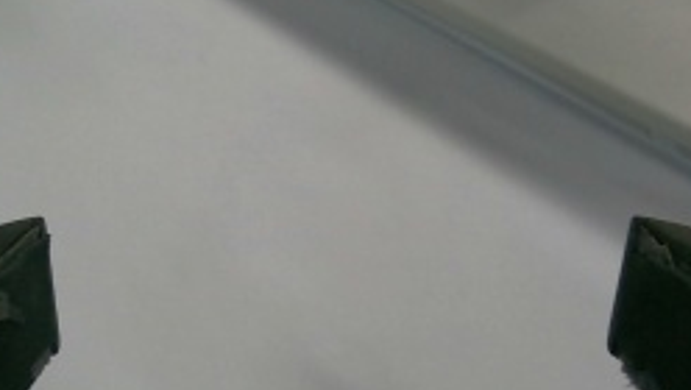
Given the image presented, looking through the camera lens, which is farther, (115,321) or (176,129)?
(176,129)

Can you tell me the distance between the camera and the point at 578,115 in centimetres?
23.0

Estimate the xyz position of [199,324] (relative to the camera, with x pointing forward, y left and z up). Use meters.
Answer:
(0.175, 0.043, -0.038)

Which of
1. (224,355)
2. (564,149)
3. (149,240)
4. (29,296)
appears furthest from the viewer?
(564,149)

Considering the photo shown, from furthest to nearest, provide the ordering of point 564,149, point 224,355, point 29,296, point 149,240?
point 564,149
point 149,240
point 224,355
point 29,296

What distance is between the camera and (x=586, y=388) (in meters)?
0.170

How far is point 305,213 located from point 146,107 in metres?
0.079

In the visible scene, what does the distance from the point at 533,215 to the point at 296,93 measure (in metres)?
0.096

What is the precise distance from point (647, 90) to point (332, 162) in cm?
11.0

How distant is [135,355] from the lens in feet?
0.554

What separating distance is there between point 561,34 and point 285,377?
16.1 centimetres

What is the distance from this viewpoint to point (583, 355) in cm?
17.6

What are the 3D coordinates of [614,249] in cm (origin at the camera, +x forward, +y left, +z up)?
(19.7, -8.3, -1.7)

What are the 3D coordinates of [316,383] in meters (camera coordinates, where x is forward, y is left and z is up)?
(0.167, 0.008, -0.052)

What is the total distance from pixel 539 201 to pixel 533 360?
5.6cm

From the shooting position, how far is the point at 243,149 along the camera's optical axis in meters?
0.216

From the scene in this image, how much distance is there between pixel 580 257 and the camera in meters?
0.195

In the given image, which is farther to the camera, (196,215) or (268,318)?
(196,215)

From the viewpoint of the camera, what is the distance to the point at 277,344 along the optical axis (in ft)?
0.568

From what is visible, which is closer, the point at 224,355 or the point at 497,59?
the point at 224,355

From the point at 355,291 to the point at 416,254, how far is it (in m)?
0.023

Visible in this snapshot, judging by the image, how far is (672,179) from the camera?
0.215 m

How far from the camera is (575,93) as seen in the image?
0.229 metres
